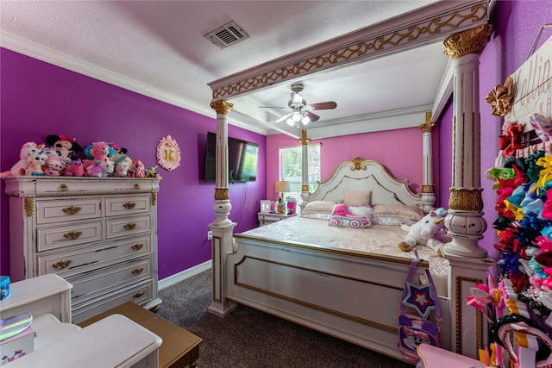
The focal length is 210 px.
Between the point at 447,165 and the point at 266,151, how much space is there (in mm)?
3271

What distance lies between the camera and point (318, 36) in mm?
1718

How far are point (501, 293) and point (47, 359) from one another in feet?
5.05

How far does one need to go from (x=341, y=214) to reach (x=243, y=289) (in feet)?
5.34

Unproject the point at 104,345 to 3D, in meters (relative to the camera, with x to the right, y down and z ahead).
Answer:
(-0.51, 0.48, 0.64)

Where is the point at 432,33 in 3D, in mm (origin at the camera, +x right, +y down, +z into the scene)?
(927, -894, 1256)

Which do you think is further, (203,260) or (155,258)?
(203,260)

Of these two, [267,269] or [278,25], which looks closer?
[278,25]

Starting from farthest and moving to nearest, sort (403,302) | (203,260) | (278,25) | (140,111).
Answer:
(203,260), (140,111), (278,25), (403,302)

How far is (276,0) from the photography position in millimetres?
1353

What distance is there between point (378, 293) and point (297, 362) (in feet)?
2.57

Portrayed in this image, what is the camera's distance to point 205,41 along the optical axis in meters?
1.74

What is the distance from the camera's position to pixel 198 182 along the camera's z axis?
130 inches

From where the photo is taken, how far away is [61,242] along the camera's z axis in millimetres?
1710

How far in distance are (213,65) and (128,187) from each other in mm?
1482

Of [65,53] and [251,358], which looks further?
[65,53]

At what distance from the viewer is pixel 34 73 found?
1.82 metres

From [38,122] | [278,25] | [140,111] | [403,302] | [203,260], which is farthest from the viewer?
[203,260]

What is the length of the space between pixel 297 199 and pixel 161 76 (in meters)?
3.23

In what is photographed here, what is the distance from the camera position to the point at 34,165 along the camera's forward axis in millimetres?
1635

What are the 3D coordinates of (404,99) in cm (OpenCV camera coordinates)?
(180, -118, 297)

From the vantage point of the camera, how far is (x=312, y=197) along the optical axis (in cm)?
405

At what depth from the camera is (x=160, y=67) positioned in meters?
2.16
